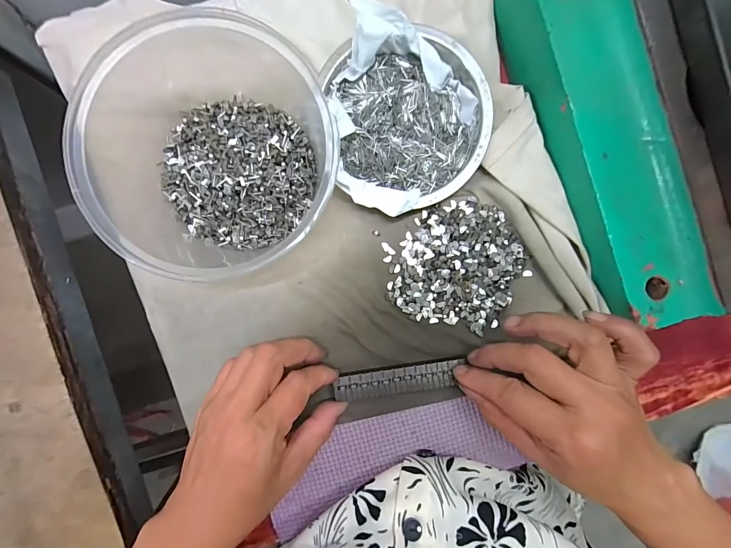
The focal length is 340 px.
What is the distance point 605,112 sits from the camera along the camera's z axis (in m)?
0.209

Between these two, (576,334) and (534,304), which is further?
(534,304)

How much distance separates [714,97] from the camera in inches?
7.39

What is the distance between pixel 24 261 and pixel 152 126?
0.128 metres

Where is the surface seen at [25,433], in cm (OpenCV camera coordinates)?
(-22.1, 10.3, 22.2)

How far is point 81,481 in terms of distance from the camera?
0.733ft

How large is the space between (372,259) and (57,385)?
8.77 inches

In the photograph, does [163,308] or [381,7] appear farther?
[163,308]

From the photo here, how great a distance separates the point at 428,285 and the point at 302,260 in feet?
0.308

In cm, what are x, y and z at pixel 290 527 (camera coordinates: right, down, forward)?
(-5.6, 18.9, 25.4)

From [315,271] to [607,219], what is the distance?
194 mm

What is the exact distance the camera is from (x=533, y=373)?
195mm

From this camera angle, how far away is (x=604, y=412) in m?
0.178

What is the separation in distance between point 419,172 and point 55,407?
29.1 cm

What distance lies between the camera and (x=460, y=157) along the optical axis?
0.824 ft

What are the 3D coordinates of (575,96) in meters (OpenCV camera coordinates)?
(0.130, -0.110, 0.211)

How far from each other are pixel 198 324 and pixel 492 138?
0.813 ft

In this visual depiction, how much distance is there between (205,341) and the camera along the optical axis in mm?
252

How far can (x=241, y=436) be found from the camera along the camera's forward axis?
0.610 ft

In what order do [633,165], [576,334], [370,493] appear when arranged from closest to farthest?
1. [576,334]
2. [633,165]
3. [370,493]

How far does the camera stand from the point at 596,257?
0.750ft

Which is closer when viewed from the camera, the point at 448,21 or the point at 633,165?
the point at 633,165

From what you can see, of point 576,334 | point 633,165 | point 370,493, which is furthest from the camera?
point 370,493
